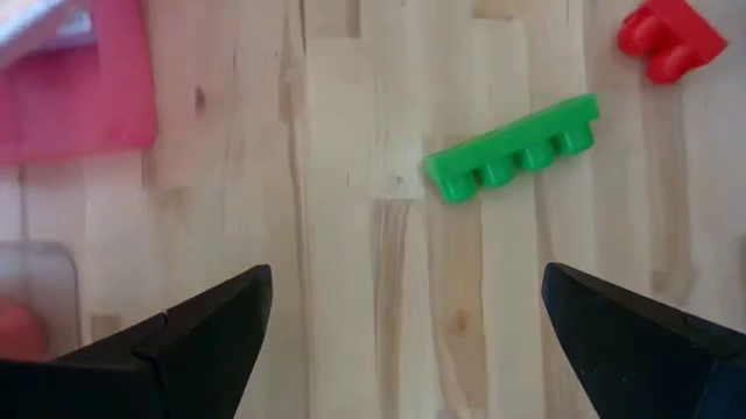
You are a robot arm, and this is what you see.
Please say distance from gripper finger tip until the long green toy brick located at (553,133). (Unit: millimeters) Leave out the unit.
210
